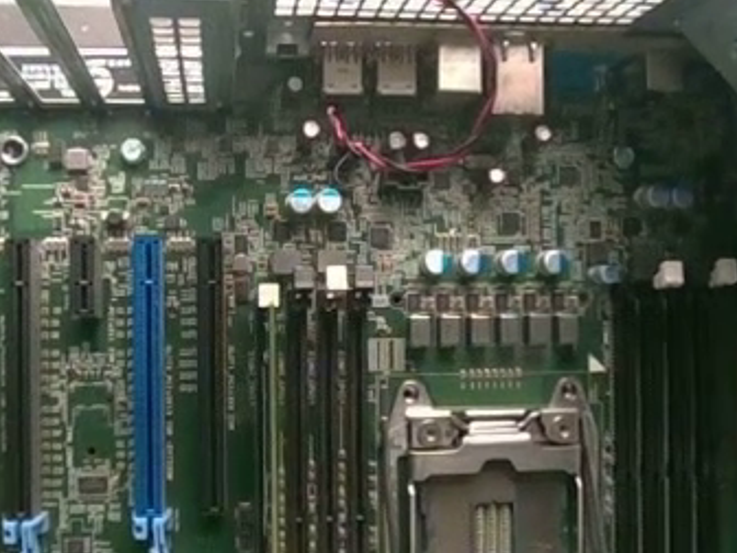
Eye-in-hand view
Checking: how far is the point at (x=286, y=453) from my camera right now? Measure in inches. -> 11.5 inches
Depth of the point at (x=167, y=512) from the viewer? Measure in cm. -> 28.5 centimeters
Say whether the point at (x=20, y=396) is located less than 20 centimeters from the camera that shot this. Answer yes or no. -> no
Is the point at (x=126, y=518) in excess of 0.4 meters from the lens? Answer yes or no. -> no
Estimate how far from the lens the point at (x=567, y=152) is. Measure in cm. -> 31.7 centimeters
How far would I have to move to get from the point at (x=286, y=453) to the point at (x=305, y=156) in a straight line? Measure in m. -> 0.102 meters
